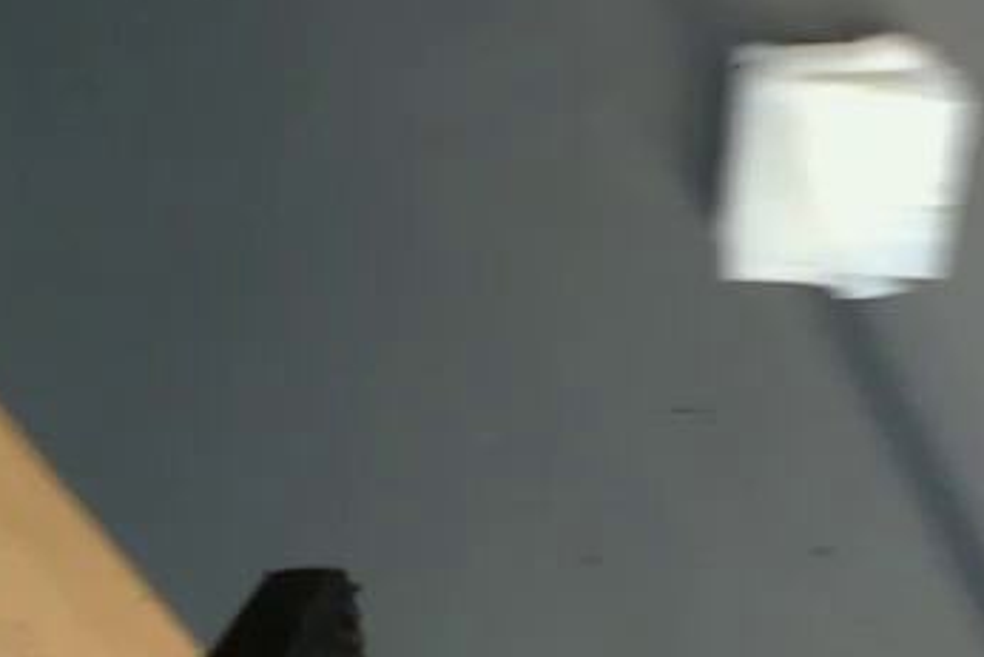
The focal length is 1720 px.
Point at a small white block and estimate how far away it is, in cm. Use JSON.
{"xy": [848, 135], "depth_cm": 19.1}
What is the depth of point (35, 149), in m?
0.192
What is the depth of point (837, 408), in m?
0.218
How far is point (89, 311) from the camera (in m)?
0.201
